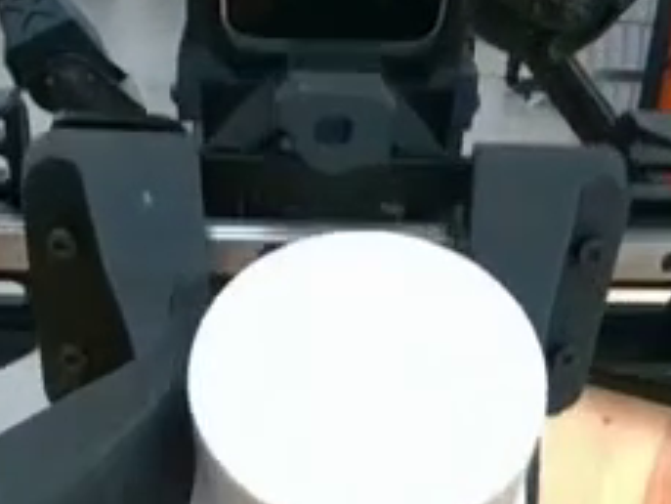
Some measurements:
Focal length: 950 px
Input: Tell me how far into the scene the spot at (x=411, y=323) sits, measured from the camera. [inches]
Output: Around 3.9in.
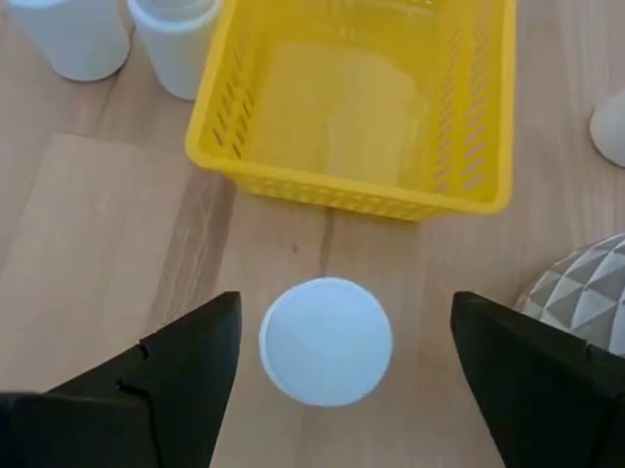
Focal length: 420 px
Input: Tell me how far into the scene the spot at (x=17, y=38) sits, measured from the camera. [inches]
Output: Around 8.4in.
